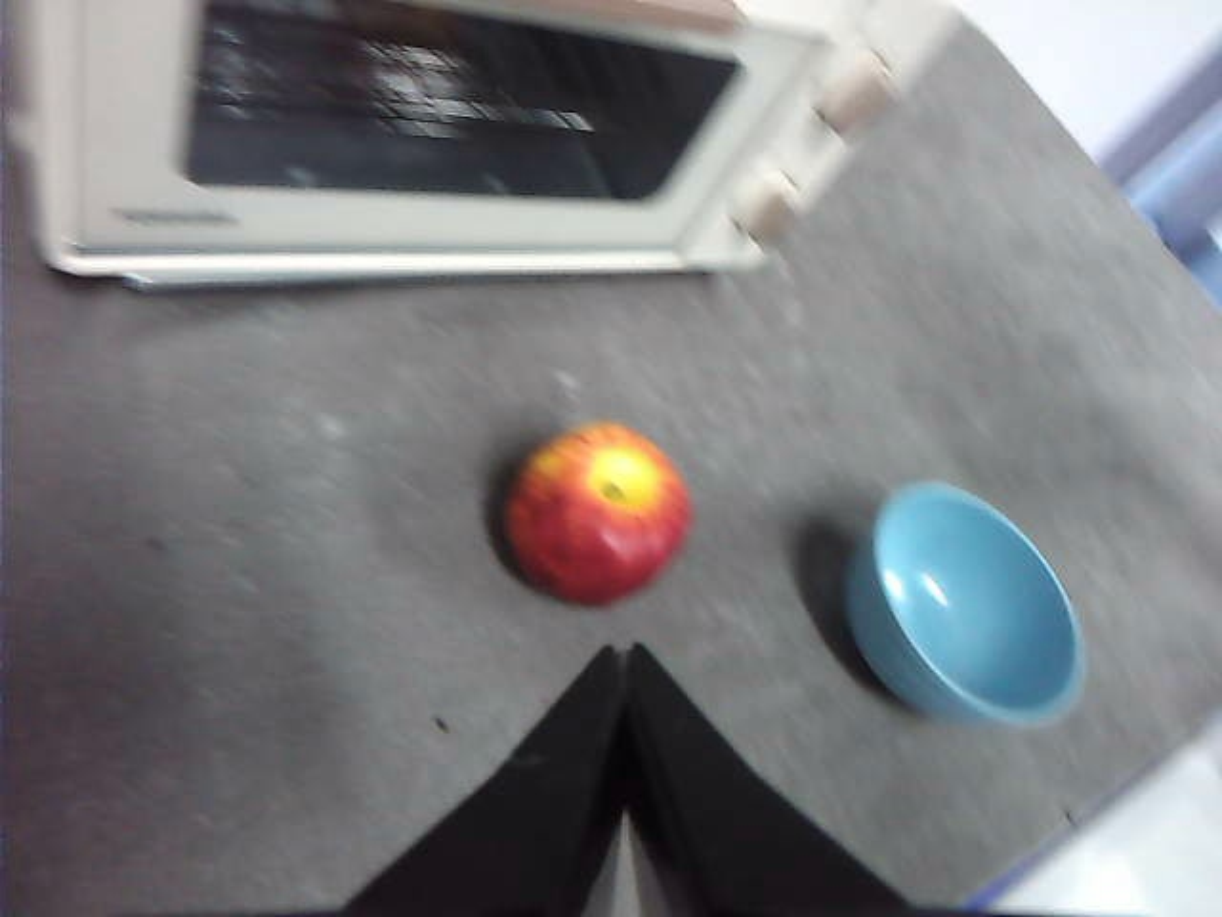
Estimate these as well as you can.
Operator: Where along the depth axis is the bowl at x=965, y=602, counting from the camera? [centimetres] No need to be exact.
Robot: 47 centimetres
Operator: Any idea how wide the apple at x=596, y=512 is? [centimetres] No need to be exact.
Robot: 8 centimetres
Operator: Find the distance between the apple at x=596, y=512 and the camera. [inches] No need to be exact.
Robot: 14 inches
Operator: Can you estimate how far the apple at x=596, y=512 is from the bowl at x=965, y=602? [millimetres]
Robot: 239 millimetres
